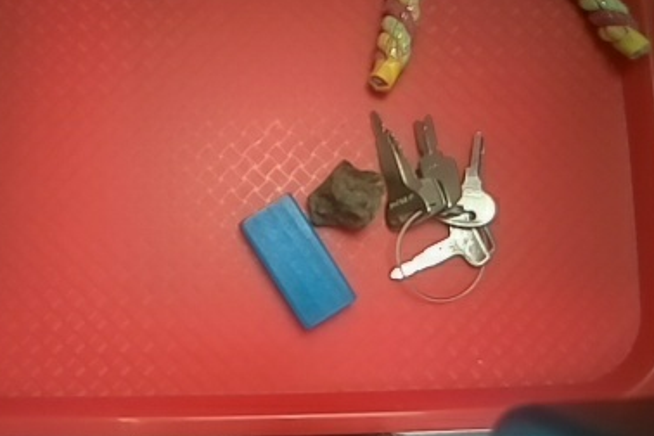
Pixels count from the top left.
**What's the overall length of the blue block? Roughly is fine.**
0.06 m

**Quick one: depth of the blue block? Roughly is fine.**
0.27 m

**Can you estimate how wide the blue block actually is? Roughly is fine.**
0.03 m

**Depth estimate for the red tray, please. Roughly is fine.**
0.29 m

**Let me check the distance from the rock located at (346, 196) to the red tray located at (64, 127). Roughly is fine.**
0.15 m

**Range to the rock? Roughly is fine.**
0.26 m

